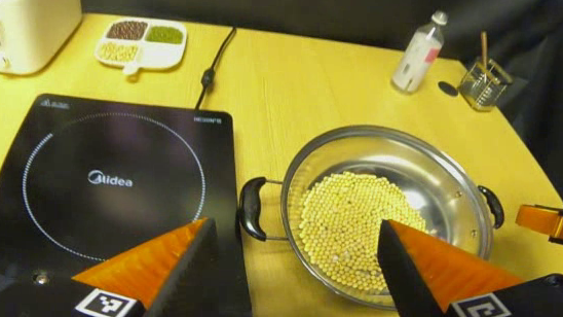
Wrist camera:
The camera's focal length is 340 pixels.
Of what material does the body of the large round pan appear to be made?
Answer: Shiny metal, likely stainless steel
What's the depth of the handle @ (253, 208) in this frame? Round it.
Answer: 30 centimetres
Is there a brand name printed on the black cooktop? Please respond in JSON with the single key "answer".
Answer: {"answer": "yes"}
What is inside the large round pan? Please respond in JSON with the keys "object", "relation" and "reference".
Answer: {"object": "small round yellow pieces", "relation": "in", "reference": "large round pan"}
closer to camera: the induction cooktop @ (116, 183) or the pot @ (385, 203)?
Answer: the induction cooktop
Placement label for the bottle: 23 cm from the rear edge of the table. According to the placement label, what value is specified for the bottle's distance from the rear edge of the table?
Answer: 23 cm
